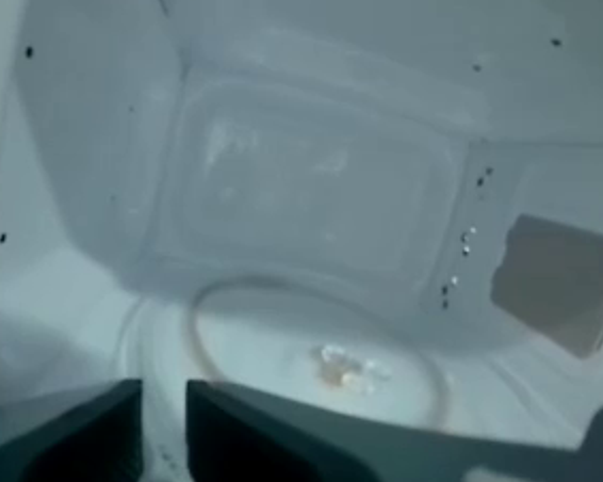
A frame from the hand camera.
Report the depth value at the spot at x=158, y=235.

24.7 cm.

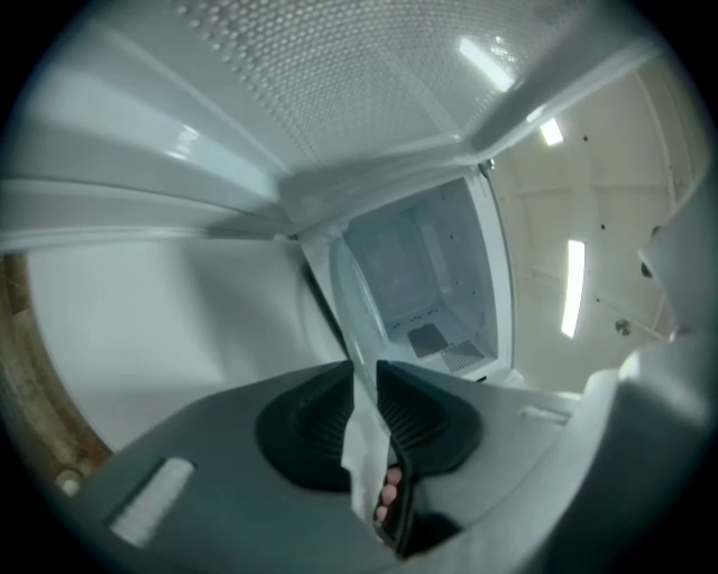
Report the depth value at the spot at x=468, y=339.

28.0 cm.

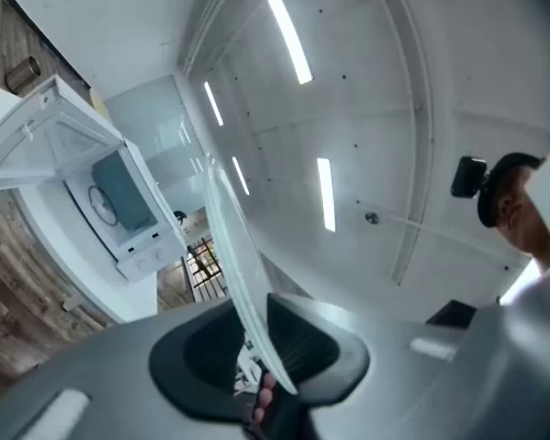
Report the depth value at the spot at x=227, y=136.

420.9 cm.

